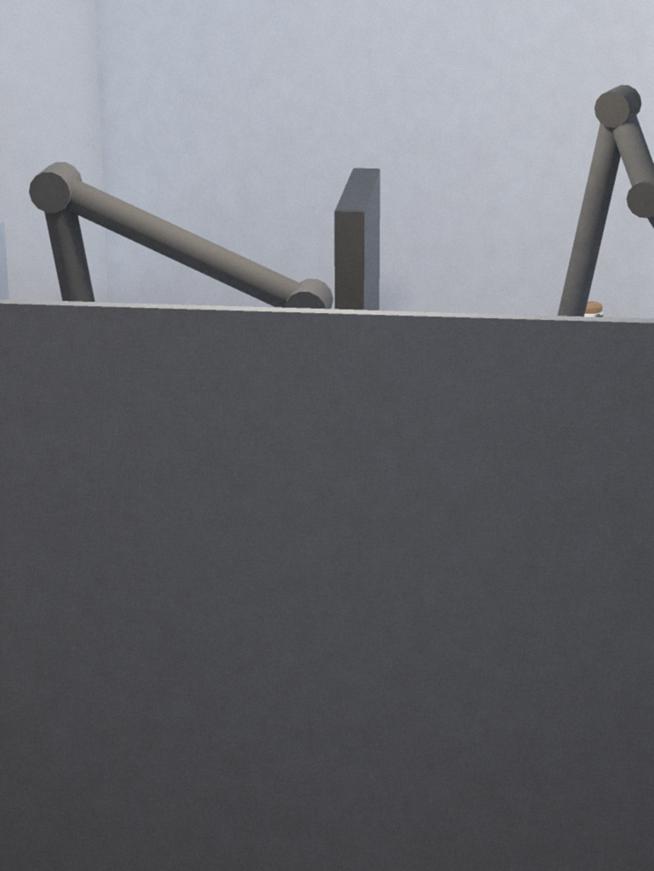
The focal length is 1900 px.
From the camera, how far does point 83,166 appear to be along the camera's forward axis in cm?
722.2

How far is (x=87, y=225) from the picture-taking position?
7310 millimetres

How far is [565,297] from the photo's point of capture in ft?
11.185

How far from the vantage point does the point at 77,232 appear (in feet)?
10.775

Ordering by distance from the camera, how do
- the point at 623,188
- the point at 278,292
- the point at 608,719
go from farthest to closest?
the point at 623,188 → the point at 278,292 → the point at 608,719

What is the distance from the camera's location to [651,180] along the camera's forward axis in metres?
3.226

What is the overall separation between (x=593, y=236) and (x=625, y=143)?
185 mm

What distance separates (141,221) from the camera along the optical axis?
10.606 feet

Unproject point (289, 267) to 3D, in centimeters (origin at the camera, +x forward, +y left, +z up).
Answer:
(673.0, 13.4, 59.5)

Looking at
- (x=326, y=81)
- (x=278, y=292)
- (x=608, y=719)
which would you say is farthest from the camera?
(x=326, y=81)

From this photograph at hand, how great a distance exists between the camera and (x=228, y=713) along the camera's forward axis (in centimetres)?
297.2

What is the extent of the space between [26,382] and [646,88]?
316.2cm

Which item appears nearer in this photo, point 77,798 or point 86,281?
point 77,798

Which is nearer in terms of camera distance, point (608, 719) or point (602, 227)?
point (608, 719)

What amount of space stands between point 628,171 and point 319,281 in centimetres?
56.1

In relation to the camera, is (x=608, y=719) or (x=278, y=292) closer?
(x=608, y=719)

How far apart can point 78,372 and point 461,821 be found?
92.9 cm

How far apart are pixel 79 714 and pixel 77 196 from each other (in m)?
0.882

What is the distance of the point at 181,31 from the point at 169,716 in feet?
13.954

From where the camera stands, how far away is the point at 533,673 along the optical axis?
288.9 cm

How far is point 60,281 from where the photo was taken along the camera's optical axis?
3311mm

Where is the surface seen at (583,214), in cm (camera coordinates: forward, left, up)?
(334.3, -45.1, 38.9)

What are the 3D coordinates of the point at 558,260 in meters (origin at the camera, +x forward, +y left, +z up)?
(5.894, -0.717, 0.543)
